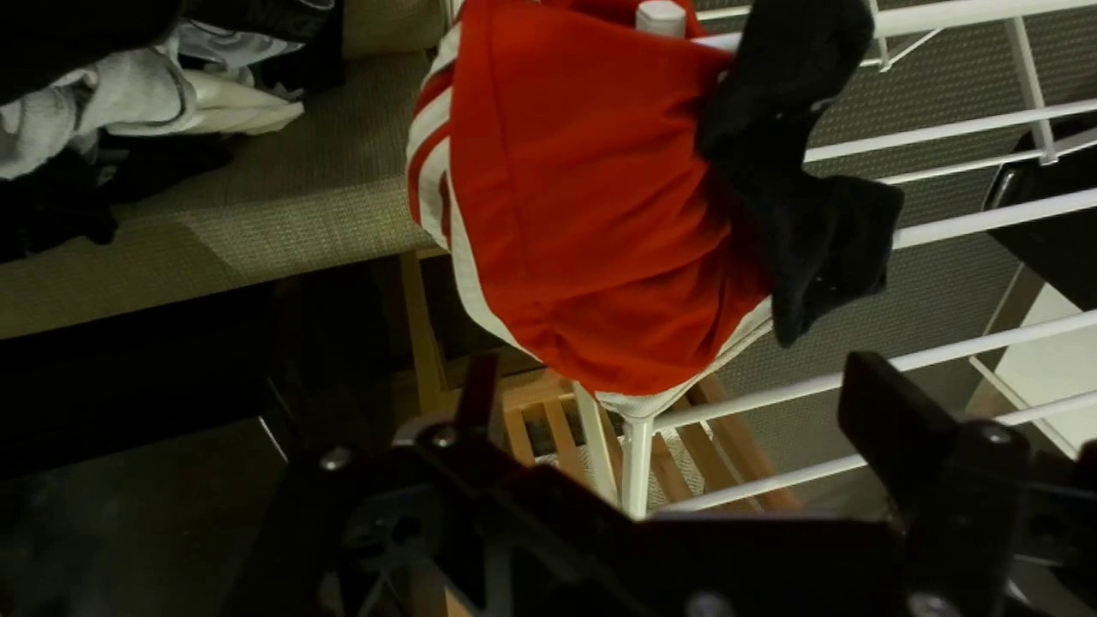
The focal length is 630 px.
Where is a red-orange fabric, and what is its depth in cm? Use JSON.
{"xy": [622, 281], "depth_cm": 25.8}
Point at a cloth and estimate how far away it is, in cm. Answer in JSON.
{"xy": [828, 217], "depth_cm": 24.6}
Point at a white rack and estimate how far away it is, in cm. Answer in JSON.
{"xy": [1052, 148], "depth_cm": 79.2}
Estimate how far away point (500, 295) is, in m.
0.258
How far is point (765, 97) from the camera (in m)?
0.218
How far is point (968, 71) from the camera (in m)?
1.497
